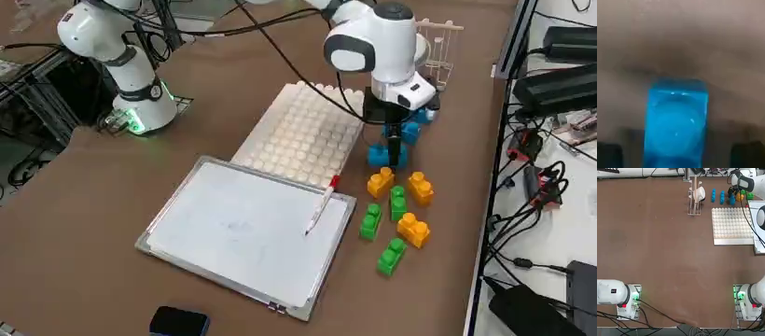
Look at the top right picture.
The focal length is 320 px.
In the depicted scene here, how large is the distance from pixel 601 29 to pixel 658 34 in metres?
0.04

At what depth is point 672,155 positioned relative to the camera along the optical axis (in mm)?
148

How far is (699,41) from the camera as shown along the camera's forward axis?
0.641 feet

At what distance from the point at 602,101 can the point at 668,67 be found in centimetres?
4.7

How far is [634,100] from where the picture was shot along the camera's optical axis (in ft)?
0.66

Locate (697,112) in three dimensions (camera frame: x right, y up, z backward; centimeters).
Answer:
(0.8, -1.3, -14.9)

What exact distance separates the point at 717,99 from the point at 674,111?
0.200 ft

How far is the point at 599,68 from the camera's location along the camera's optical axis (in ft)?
0.66

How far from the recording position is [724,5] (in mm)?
191

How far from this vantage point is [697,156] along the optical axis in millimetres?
150

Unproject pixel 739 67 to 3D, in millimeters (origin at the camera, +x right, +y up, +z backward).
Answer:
(37, 10, -197)

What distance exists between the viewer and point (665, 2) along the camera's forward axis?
19.2 centimetres

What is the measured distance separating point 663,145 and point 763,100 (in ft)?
0.27

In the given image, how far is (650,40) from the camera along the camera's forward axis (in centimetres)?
19.6

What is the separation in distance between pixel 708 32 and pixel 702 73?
26 mm

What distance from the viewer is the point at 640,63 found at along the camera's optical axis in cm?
19.8

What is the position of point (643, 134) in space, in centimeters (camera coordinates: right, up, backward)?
(-2.3, -3.2, -20.5)
